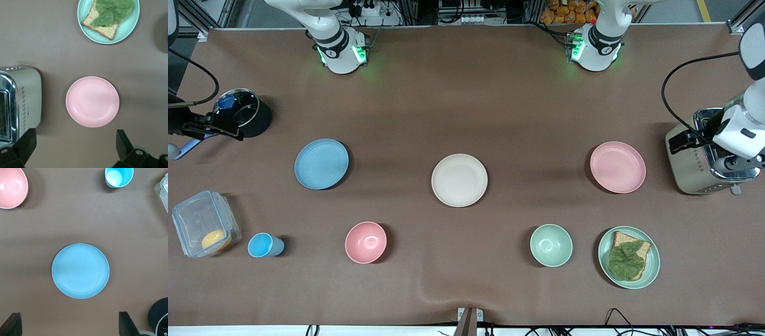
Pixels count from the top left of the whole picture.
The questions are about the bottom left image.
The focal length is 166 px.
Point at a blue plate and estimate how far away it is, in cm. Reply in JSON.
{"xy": [81, 270], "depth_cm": 59.6}
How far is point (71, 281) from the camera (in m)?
0.60
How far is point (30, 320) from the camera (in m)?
0.65
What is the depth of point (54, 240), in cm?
57.6
